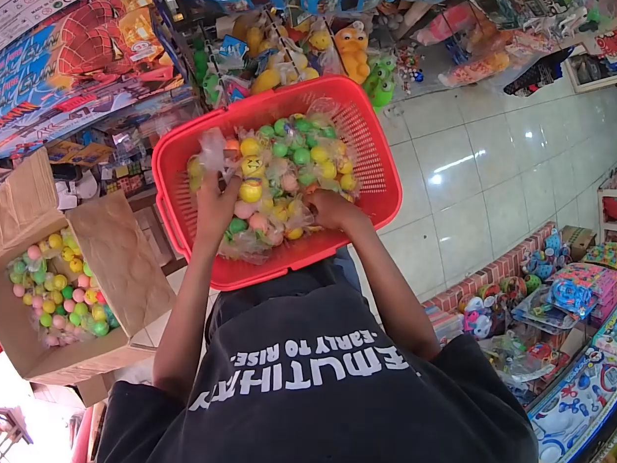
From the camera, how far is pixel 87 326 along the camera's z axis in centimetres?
59.6

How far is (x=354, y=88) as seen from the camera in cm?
49.2

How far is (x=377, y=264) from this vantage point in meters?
0.45

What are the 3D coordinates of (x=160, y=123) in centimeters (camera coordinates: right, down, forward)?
(-52.5, -38.7, 94.7)

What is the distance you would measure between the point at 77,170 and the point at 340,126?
28.94 inches

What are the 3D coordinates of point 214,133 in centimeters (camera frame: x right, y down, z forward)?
(-13.9, -14.8, 42.5)

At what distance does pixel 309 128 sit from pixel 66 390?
5.016 ft

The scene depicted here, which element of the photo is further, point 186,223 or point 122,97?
point 186,223

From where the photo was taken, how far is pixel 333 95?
0.54m

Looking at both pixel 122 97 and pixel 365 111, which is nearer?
pixel 122 97

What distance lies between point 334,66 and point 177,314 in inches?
24.81

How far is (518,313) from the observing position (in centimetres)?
120.0

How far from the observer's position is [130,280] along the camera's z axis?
0.50 meters

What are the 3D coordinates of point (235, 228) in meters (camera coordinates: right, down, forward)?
(-0.146, -0.006, 0.595)

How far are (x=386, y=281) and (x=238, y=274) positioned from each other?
0.843 feet

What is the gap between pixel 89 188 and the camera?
106.0 cm

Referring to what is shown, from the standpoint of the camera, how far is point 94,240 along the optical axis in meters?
0.45

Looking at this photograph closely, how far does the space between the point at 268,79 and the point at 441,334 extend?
124.8 cm

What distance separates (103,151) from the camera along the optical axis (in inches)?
26.50

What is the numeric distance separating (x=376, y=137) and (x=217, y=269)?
0.39 m
